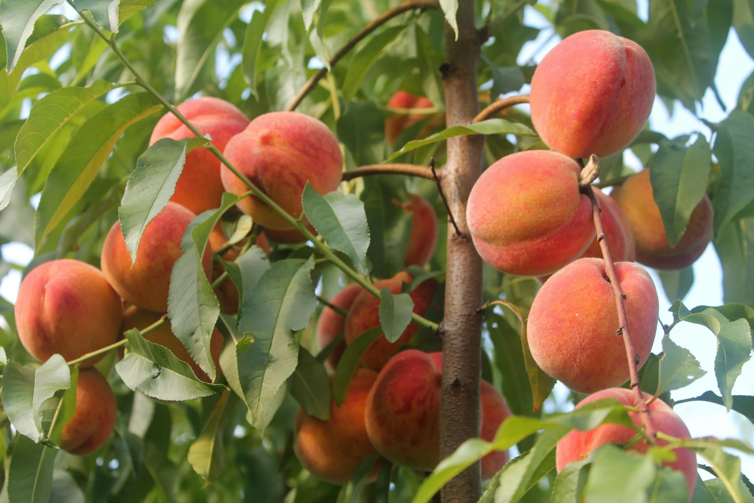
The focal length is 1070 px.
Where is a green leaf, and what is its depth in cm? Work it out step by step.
Pixel: (274, 329)
Edges: (252, 421), (293, 258)
Size in the image = √((293 − 252)² + (421 − 258)²) = 168 px
Real size ≈ 9.6 cm
Distance from the camera = focal length × real size ÷ size in the image = 1070 × 9.6 ÷ 168 = 61.1 cm
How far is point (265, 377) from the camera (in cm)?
59.4
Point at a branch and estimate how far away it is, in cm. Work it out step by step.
Pixel: (388, 171)
Edges: (343, 173), (430, 170)
Size in the image = √((430 − 343)² + (173 − 170)²) = 87 px
Real size ≈ 6.0 cm
Distance from the camera = focal length × real size ÷ size in the image = 1070 × 6.0 ÷ 87 = 73.8 cm
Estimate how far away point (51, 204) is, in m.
0.680
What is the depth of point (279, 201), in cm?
71.2
